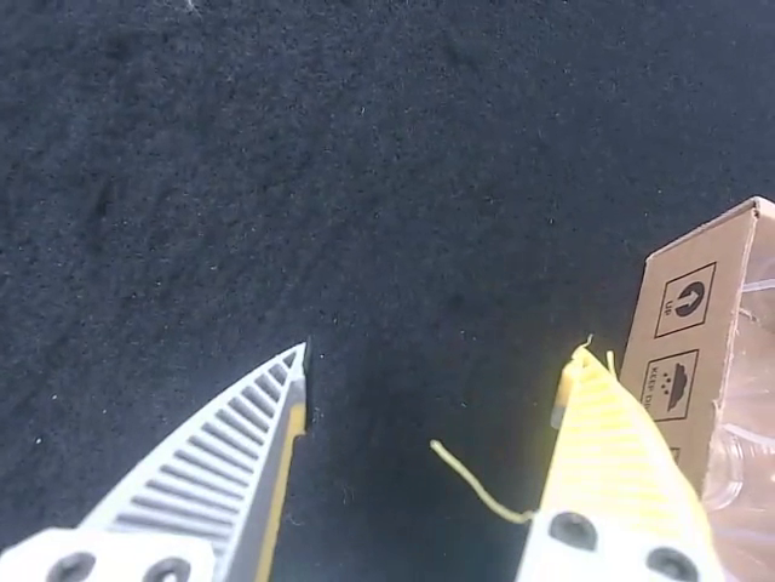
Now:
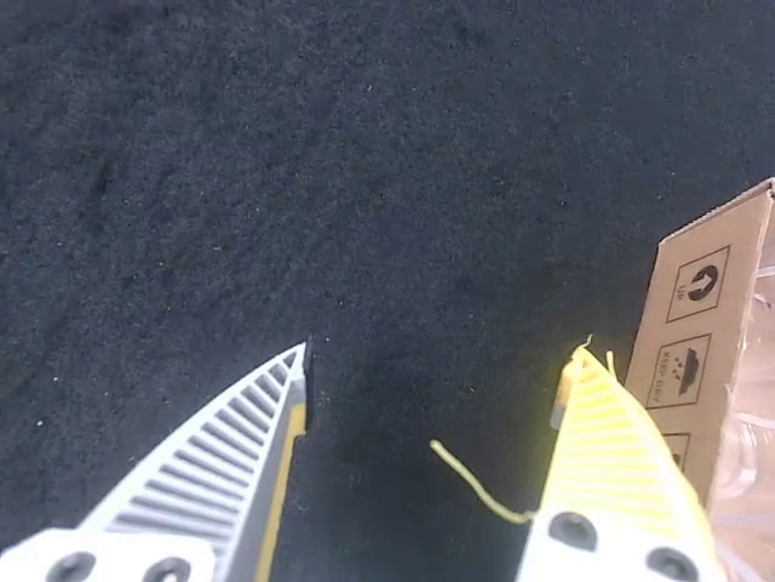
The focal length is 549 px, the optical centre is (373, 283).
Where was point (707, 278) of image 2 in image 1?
[694, 294]
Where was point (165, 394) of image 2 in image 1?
[162, 412]
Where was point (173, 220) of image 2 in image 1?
[171, 240]
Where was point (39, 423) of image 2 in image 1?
[38, 441]
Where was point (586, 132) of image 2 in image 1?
[574, 152]
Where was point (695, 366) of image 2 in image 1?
[683, 381]
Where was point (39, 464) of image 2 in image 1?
[38, 482]
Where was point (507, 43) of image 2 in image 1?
[497, 66]
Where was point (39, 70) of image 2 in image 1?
[40, 95]
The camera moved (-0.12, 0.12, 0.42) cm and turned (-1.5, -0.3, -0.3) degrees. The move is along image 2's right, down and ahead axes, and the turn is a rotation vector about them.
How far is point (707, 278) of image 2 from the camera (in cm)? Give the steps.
Same point in image 1: (694, 294)
Lens distortion: small
Corrected for the turn = (694, 294) rotated by (1.5, 0.3, 0.3) degrees = (698, 281)
Parallax in x = 698 − 707 = -9 px, too small to triangulate
Depth by eye ≈ 18.1 cm
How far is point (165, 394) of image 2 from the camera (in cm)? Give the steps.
Same point in image 1: (162, 412)
Lens distortion: small
Corrected for the turn = (162, 412) rotated by (1.5, 0.3, 0.3) degrees = (166, 396)
Parallax in y = 396 − 394 = 2 px, too small to triangulate
Depth by eye ≈ 16.7 cm
